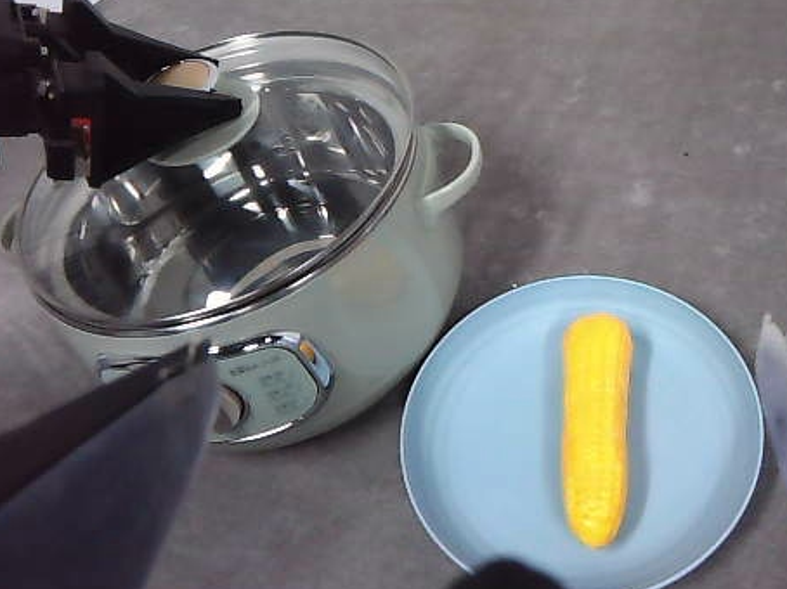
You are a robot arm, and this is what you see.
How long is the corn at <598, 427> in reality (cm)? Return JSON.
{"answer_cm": 13.0}
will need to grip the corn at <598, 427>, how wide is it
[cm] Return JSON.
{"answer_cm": 3.5}
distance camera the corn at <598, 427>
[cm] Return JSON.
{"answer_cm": 41.1}
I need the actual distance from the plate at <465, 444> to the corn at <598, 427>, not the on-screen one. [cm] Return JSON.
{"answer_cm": 8.7}
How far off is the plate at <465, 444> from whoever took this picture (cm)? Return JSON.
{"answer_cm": 45.4}
